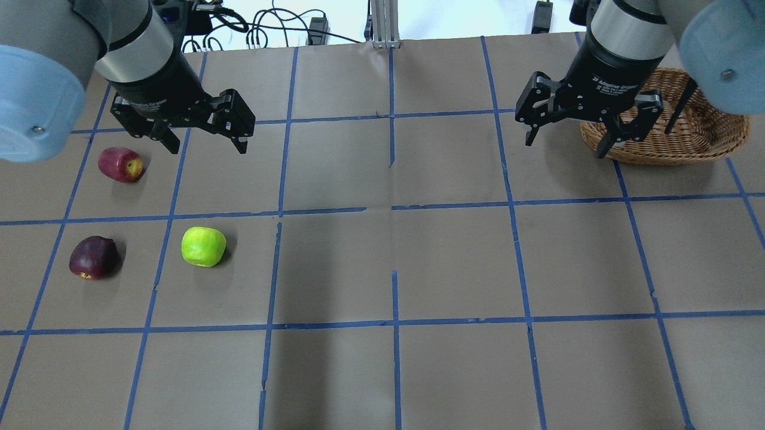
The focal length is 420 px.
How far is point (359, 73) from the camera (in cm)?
104.0
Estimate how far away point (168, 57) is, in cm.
39.8
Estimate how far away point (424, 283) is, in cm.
81.2
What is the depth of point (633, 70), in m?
0.396
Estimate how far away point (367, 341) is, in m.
0.774
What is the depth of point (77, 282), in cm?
85.2
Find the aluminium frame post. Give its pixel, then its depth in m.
(385, 13), 0.971 m
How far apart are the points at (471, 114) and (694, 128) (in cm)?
47.5
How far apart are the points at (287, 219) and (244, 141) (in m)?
0.371
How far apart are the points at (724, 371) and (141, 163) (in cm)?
122.4
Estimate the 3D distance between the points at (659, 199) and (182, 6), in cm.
90.7
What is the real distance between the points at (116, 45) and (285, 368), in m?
0.595
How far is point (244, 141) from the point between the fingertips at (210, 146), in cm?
6.0
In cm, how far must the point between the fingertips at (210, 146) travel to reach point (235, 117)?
10.5
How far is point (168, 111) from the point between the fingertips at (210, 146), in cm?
12.9
